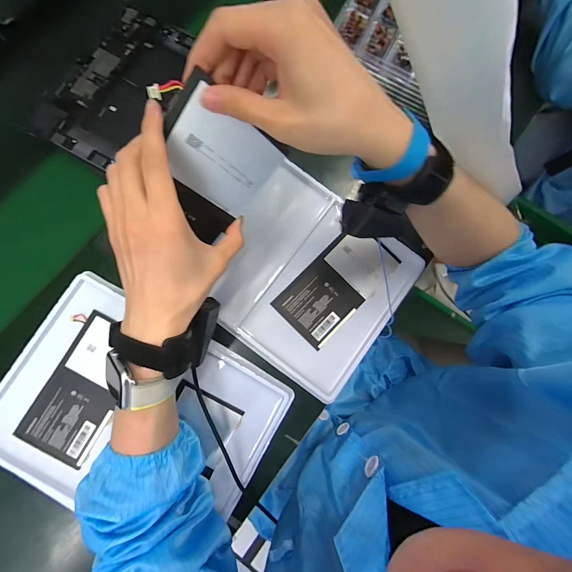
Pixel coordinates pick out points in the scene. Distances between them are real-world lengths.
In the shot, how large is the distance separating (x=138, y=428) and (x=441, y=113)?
14.78 inches

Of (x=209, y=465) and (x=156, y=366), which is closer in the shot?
(x=156, y=366)

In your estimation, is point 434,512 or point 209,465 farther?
point 209,465

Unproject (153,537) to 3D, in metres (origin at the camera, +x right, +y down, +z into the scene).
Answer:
(-0.116, 0.219, 0.250)

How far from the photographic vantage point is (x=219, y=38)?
0.587 feet

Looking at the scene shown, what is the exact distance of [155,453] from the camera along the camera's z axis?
257mm

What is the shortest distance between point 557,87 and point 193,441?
67.9 centimetres

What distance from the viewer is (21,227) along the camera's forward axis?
0.43 metres

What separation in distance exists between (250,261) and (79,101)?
1.120 feet

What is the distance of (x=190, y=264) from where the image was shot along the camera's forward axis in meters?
0.23

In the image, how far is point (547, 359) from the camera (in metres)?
0.23

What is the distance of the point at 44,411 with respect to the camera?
35.7 cm

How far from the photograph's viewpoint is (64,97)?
0.41 meters

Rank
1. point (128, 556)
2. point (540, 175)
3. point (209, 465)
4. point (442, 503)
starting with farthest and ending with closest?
1. point (540, 175)
2. point (209, 465)
3. point (128, 556)
4. point (442, 503)

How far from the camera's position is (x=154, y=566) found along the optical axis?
0.779 ft

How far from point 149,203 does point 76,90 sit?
37.1 centimetres

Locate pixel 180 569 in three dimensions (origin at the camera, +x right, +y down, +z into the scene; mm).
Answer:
(-87, 234, 237)

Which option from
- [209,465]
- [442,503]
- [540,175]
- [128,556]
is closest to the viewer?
[442,503]

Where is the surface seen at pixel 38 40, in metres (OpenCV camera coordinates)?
(-0.391, -0.389, 0.453)

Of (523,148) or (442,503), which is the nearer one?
(442,503)

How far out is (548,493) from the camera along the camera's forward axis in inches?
6.94

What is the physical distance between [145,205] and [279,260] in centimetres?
22.2

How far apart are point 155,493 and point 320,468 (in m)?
0.19
